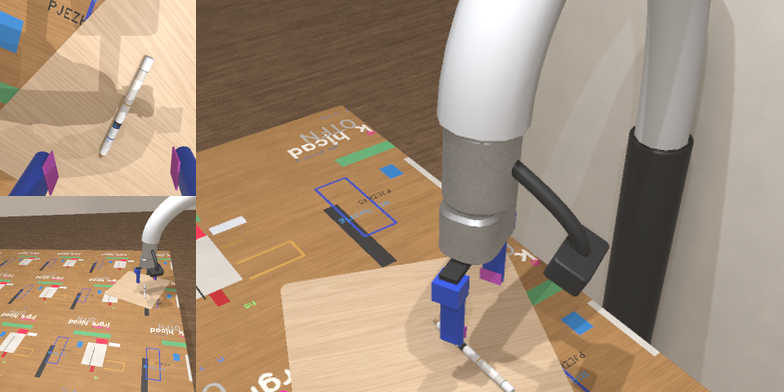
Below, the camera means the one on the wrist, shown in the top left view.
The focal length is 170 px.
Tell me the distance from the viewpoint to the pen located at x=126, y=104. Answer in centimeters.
16.2 cm
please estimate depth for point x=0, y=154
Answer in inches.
8.6 in
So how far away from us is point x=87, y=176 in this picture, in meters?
0.220 m
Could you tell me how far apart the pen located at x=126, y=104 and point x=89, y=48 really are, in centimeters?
6.1 cm
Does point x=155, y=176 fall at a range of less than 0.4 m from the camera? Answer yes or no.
yes
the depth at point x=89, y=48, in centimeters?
15.2 cm
